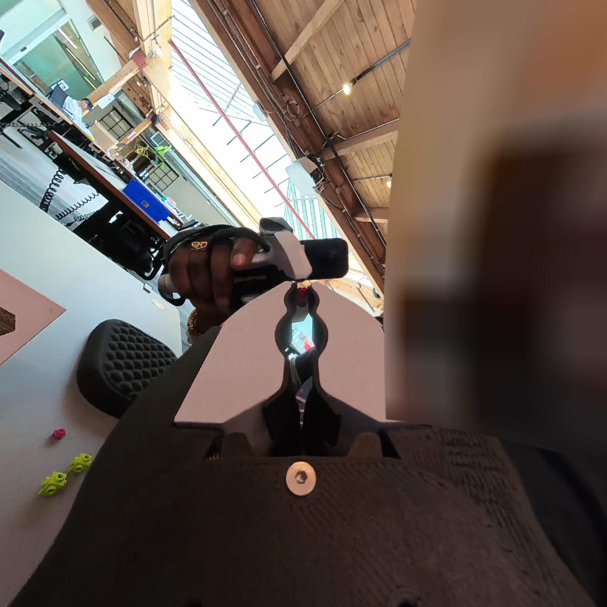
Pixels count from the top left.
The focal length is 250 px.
Operator: How far is the point at (375,160) from where the picture was taken?
Robot: 3.60 metres.
Operator: How far apart are the point at (353,101) and the point at (339,133) in real space, point to point?
Robot: 0.58 metres.
Operator: Give me the range from the camera to the point at (339,133).
Robot: 3.75 metres.
Operator: How far is the point at (353,101) from where the picture was taken?
Robot: 3.18 metres.
Operator: The point at (18,507) or the point at (31,212), farther from camera?
Robot: The point at (31,212).
Operator: How far does the point at (582,471) lie from the point of view of this shot?
Robot: 0.17 metres.
